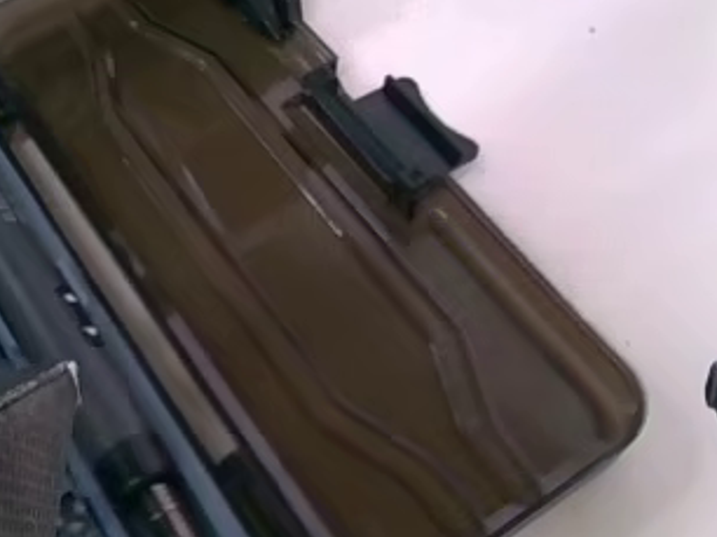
Between the surface at [519, 498] and the surface at [455, 517], the distance is 1.4 centimeters.
Between the surface at [186, 432] and the surface at [451, 268], the distance is 7.5 centimeters.
Between the surface at [12, 94] and the surface at [472, 392], the distance is 15.4 centimeters.
The z-distance from the camera to the surface at [186, 432] is 19.8 centimeters.
